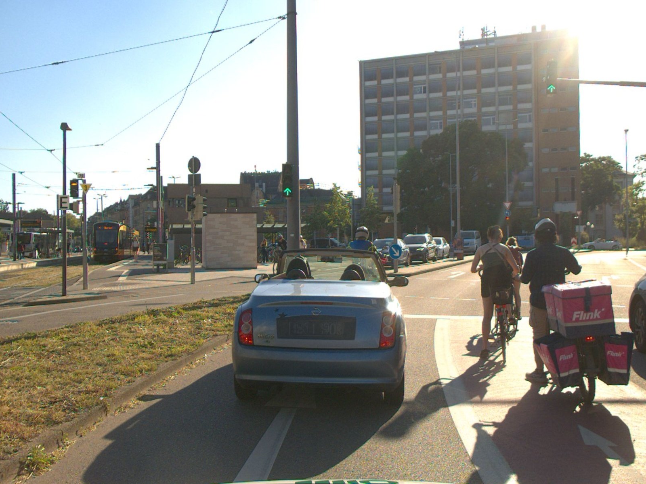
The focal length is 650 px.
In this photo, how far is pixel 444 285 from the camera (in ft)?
69.7

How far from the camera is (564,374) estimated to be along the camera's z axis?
6.12m

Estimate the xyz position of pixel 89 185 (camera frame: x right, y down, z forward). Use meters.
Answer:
(-7.74, -1.79, 21.47)

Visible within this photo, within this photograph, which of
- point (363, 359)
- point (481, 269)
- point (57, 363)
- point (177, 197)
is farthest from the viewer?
point (177, 197)

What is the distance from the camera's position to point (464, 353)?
8.89 m

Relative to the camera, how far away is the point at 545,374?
23.7 feet

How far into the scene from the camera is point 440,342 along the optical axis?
9.92 metres

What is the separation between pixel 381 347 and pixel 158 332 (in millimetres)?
4804

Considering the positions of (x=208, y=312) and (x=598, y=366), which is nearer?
(x=598, y=366)

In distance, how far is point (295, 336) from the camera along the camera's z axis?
5.89 metres

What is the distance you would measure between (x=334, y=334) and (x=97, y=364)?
302 cm

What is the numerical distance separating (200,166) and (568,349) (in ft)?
65.6

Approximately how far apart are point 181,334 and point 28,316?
20.7 ft

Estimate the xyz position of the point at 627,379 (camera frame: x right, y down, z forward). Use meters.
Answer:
(3.43, 1.48, 7.42)

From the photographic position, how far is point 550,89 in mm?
16809

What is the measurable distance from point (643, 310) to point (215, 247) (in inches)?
1059

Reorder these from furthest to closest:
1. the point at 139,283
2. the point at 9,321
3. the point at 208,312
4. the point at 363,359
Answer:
the point at 139,283 > the point at 9,321 > the point at 208,312 > the point at 363,359

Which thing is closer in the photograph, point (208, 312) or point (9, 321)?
point (208, 312)

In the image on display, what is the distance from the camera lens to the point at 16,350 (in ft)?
26.6

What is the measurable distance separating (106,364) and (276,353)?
2527 millimetres

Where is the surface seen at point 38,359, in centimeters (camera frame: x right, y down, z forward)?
(-326, 128, 741)

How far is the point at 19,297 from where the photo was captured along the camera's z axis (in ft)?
64.7
